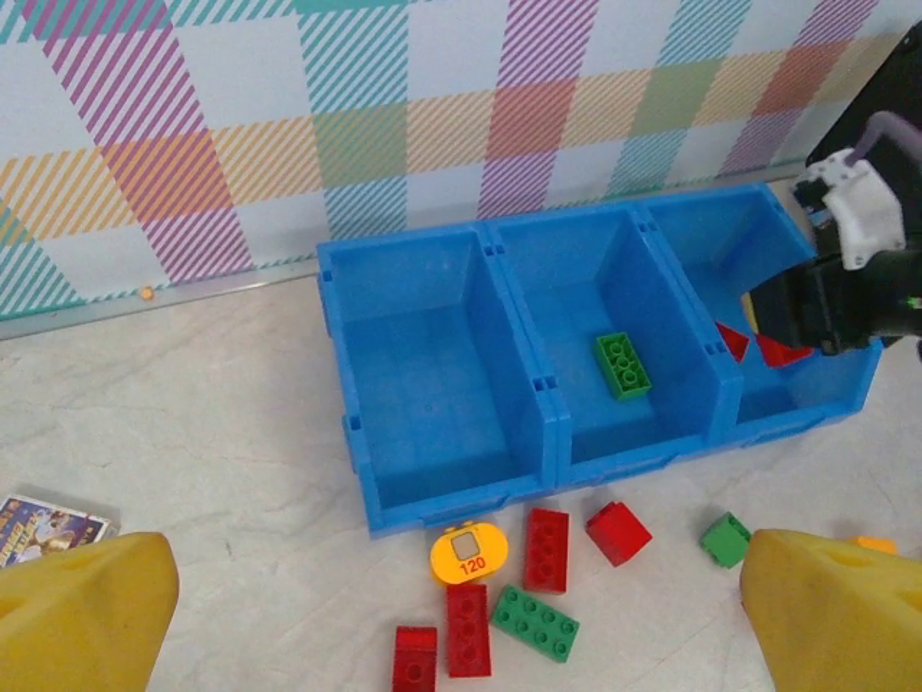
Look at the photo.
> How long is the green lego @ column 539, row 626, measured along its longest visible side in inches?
Approximately 2.5 inches.
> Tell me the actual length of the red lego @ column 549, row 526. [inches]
Approximately 2.5 inches.
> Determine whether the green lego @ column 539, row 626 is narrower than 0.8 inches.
No.
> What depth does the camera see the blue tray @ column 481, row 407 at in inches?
Approximately 21.5 inches.
